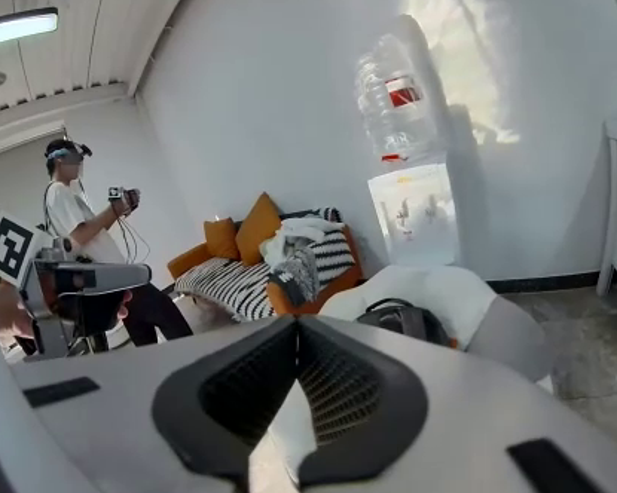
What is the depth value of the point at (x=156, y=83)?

176.7 cm.

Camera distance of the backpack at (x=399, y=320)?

66.0 cm.

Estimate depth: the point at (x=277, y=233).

141.1 cm.

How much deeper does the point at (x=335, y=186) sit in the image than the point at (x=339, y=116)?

24.1 cm.

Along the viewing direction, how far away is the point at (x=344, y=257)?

121.7 cm.

